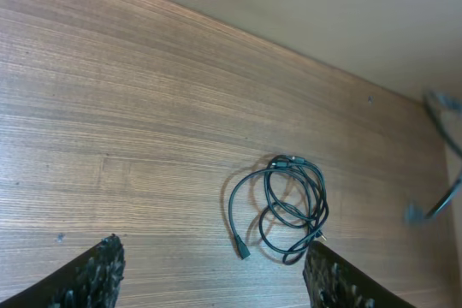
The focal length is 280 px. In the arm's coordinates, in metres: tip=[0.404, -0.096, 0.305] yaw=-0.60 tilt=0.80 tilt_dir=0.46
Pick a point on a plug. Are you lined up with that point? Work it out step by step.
Plug: pixel (240, 246)
Where the gripper would land, going straight down: (110, 224)
Offset right in the picture ~ 0.203 m
Offset up in the picture ~ -0.037 m
Picture right, in the arm's axes = (cos(yaw), sin(yaw)) = (cos(-0.60), sin(-0.60)) = (0.825, -0.565)
Picture up, in the arm's axes = (-sin(yaw), cos(yaw)) = (0.565, 0.825)
Move = offset right * picture right + offset up * picture up = 0.203 * (0.825, -0.565) + (-0.037) * (0.565, 0.825) = (0.147, -0.145) m
New position = tip + move = (0.404, -0.096) + (0.147, -0.145) = (0.551, -0.241) m
Length of the move = sqrt(0.147**2 + (-0.145)**2) = 0.206 m
Lined up (within 0.02 m)? 0.206 >= 0.02, so no
